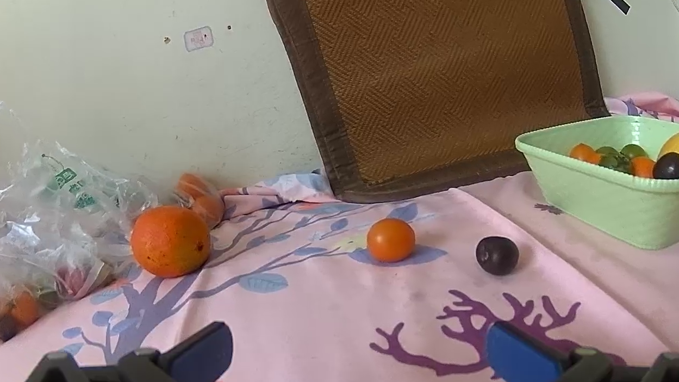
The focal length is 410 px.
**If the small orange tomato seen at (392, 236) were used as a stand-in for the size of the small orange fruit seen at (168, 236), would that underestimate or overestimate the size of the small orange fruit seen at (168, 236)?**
underestimate

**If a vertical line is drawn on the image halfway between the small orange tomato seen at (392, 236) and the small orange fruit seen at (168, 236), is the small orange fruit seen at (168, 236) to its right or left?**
left

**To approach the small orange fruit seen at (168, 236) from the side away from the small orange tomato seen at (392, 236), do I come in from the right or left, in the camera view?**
left

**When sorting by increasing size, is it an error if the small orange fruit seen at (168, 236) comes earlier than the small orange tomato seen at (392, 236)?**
yes

